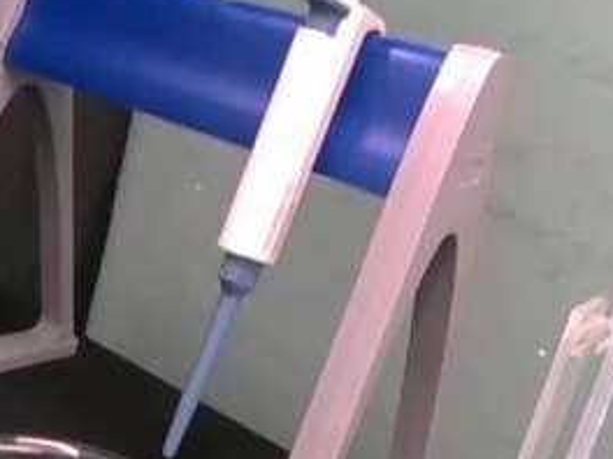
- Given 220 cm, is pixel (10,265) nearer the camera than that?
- yes
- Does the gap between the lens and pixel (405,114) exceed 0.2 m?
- yes
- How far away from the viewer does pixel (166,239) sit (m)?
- The depth is 1.036 m.
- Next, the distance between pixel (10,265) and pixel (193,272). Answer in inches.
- 8.0 in
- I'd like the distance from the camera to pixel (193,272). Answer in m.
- Roughly 1.017 m from the viewpoint.
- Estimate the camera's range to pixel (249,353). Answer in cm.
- Approximately 98.8 cm.
